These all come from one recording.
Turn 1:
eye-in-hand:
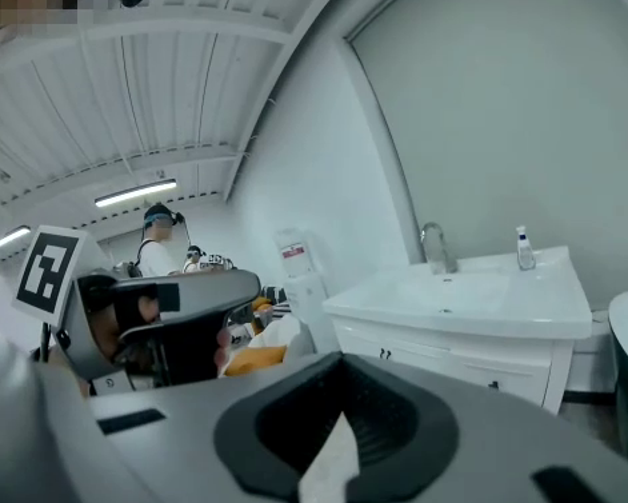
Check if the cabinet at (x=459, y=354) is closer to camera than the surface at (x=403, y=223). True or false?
True
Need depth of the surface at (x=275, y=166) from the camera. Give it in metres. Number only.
2.242
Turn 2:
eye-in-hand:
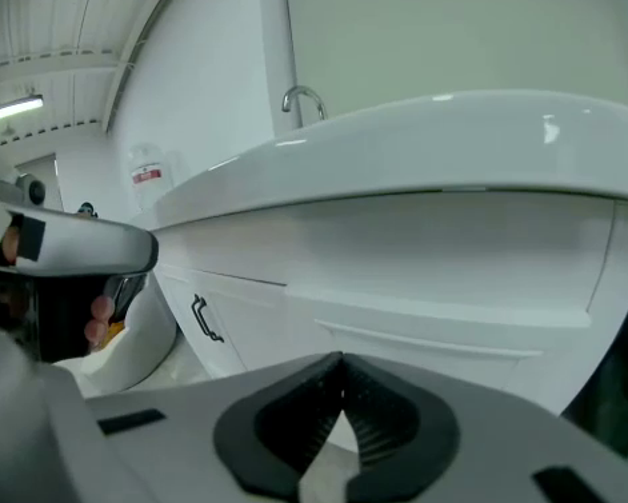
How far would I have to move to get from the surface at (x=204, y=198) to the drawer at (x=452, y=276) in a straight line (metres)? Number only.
0.251
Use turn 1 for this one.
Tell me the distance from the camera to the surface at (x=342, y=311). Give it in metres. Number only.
0.904
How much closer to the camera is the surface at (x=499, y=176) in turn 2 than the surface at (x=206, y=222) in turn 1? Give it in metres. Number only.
4.351
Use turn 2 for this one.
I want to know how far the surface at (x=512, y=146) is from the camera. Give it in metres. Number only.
0.060
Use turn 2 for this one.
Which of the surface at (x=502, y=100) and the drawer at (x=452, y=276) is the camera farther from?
drawer at (x=452, y=276)
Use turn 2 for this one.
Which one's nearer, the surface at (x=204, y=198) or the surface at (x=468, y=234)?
surface at (x=468, y=234)
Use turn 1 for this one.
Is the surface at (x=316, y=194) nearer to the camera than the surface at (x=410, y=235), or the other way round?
surface at (x=410, y=235)
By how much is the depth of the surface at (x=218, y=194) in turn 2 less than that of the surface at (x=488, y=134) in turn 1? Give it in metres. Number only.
0.483
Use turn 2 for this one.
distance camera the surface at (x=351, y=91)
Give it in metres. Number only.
0.662
